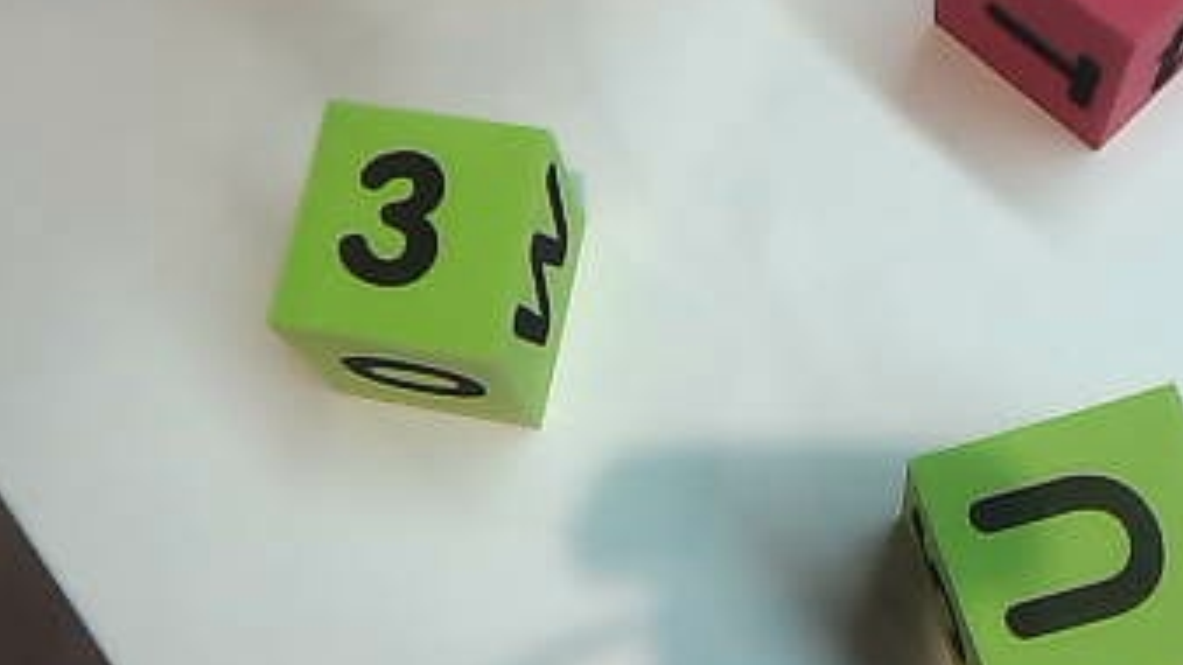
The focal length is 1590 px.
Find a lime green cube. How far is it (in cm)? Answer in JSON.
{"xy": [442, 225], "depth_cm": 32.4}
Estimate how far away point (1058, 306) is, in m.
0.355
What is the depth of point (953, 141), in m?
0.370
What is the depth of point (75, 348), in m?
0.382
